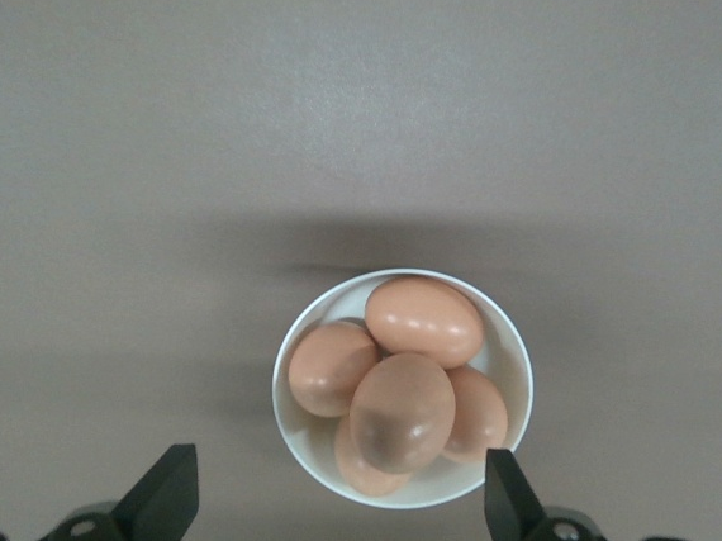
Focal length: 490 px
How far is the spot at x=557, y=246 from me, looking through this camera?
25.0 cm
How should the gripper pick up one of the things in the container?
Gently, with a light grip.
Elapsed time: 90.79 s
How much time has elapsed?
The elapsed time is 90.79 s.
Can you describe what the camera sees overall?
A white bowl holding several brown eggs sits on a plain grey surface. Two dark gripper fingers reach in from the bottom corners of the view.
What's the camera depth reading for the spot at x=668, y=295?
25.2 cm
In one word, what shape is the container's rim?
Round
